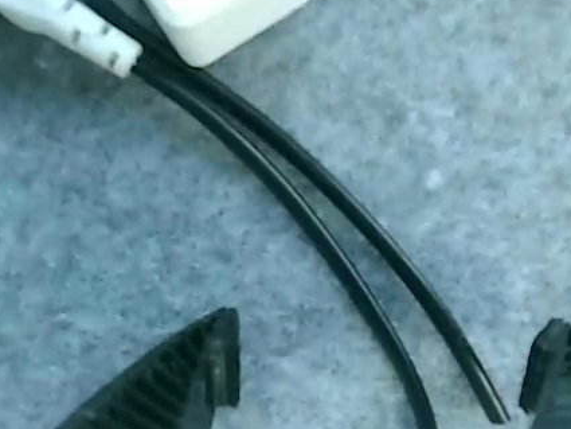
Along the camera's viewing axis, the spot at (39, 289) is 124 mm out.
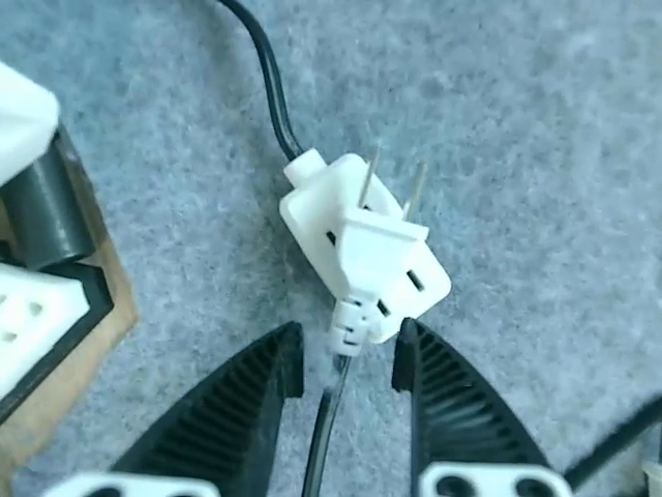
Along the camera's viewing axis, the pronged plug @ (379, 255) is 121 mm out.
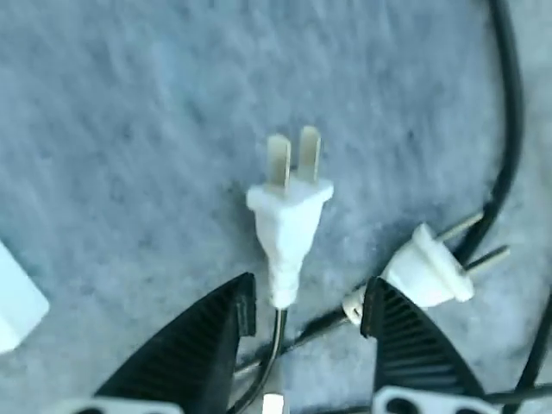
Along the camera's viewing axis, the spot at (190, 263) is 118 mm out.
